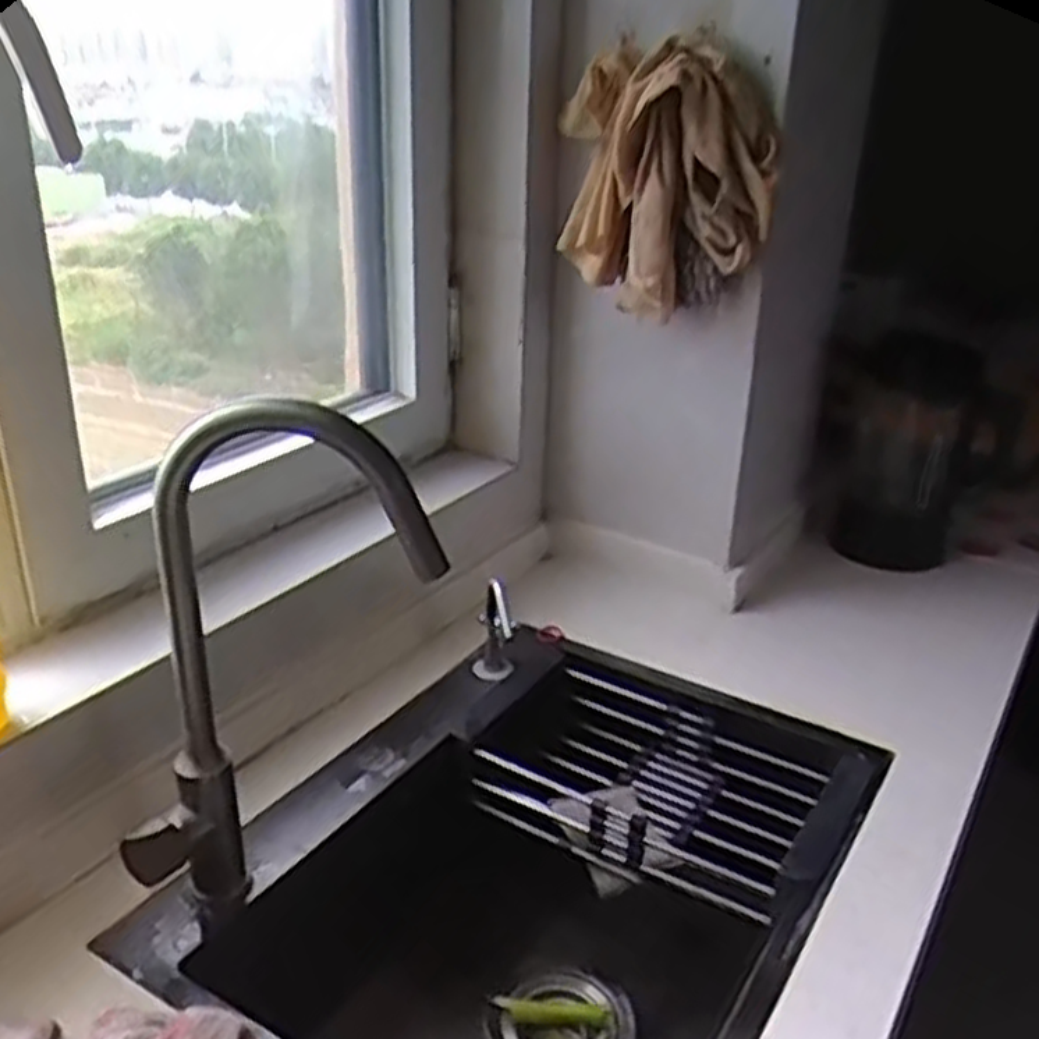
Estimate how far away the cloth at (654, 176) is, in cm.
104.6
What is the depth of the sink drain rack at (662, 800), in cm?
106.8
